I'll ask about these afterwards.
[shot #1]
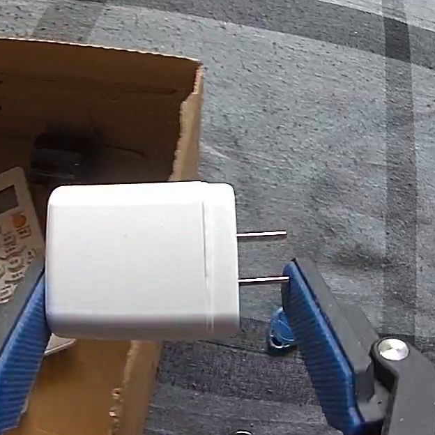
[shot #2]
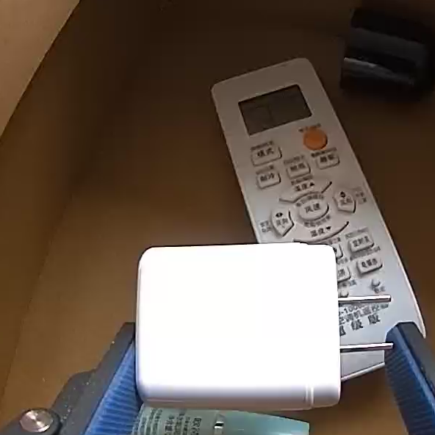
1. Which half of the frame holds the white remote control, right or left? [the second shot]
right
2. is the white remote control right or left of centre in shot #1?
left
